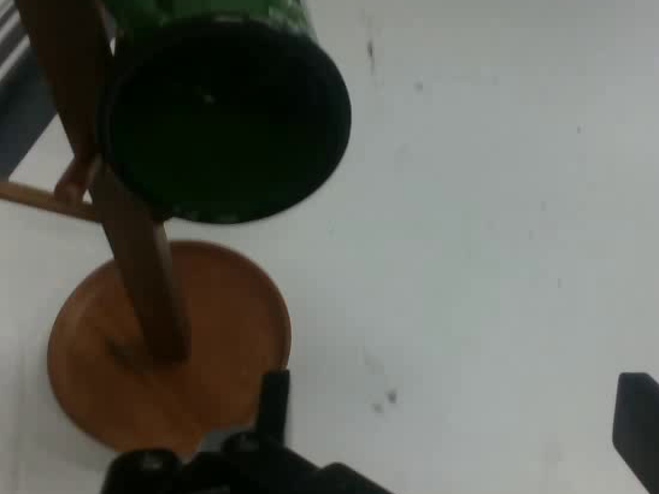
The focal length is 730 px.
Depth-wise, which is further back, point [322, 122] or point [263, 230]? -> point [263, 230]
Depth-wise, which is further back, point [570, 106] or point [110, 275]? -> point [570, 106]
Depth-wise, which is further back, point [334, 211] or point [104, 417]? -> point [334, 211]
